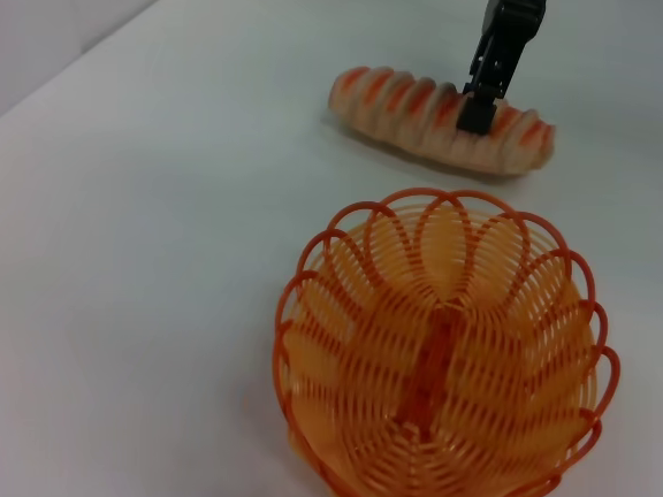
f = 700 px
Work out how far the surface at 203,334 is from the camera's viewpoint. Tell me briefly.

13.0 in, roughly.

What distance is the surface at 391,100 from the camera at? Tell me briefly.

Roughly 16.3 in.

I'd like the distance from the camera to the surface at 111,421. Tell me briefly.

About 11.5 in.

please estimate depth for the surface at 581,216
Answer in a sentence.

The camera is 16.1 in from the surface at 581,216.

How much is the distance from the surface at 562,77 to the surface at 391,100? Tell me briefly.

Around 7.0 in, point to point.

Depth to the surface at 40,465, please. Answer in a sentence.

The depth is 10.9 in.

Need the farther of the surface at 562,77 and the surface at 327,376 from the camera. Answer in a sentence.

It's the surface at 562,77.

